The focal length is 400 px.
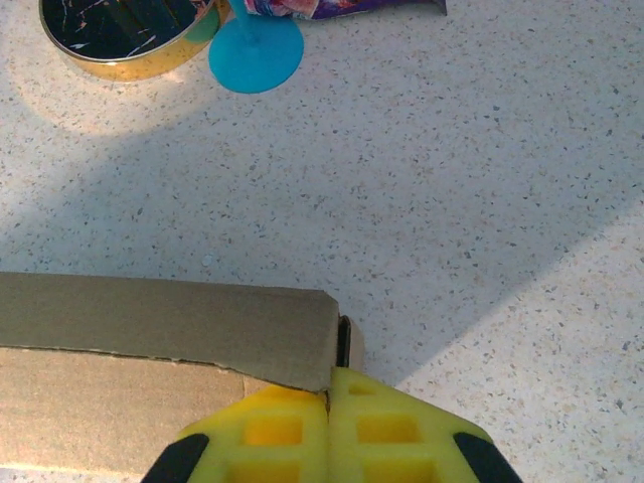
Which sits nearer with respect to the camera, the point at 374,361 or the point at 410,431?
the point at 410,431

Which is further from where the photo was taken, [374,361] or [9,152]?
[9,152]

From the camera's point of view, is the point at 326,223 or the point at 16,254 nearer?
the point at 326,223

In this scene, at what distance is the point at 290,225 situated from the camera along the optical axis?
0.855ft

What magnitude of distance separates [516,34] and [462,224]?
15.1 cm

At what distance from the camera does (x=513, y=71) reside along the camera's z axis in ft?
0.89

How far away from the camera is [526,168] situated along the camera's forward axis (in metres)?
0.25

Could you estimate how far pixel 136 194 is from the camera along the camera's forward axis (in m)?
0.28

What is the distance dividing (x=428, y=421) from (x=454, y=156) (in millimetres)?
224

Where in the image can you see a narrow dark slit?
(343,340)

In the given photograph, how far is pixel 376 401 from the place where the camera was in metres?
0.07

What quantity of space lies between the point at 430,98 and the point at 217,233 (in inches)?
6.85

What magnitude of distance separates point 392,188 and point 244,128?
0.382 feet

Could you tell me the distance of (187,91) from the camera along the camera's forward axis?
0.30 meters

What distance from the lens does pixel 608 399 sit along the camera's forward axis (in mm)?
212

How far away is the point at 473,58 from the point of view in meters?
0.28

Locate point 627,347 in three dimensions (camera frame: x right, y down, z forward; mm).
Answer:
(170, 57, 218)

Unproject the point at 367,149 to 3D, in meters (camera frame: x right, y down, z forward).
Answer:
(0.030, -0.066, 0.269)
